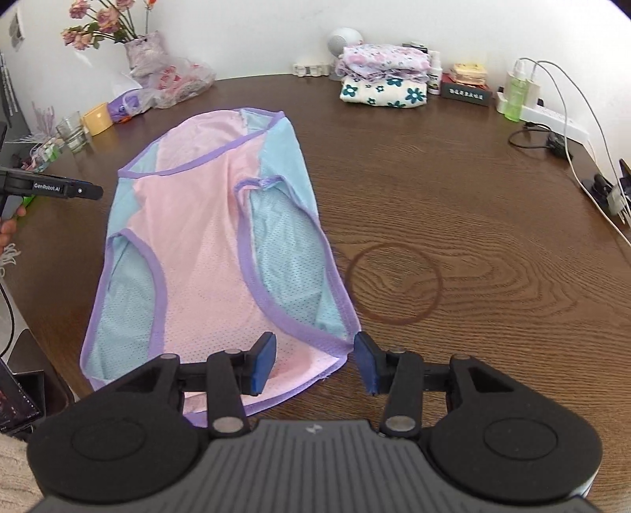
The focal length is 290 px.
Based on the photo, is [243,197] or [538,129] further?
[538,129]

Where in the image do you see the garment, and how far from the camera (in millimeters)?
(205, 221), 288 millimeters

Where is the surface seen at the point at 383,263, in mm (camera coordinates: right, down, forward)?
(55, -4, 238)

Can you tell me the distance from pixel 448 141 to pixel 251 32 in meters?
0.636

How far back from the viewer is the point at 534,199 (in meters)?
0.275

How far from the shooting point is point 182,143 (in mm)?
436

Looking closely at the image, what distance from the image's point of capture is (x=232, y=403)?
0.066 metres

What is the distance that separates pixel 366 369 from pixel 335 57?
29.24 inches

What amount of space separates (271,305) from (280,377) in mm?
58

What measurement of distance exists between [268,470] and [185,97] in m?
0.846

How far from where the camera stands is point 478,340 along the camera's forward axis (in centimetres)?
18.6

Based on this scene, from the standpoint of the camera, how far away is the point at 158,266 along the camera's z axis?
10.05 inches

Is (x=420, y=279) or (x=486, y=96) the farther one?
(x=486, y=96)

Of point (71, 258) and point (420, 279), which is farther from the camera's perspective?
point (71, 258)

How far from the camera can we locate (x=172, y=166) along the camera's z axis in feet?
1.251

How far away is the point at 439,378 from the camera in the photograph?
0.268ft

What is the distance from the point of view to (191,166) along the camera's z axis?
0.367 m

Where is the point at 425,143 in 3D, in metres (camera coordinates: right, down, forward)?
(0.150, -0.169, 0.359)
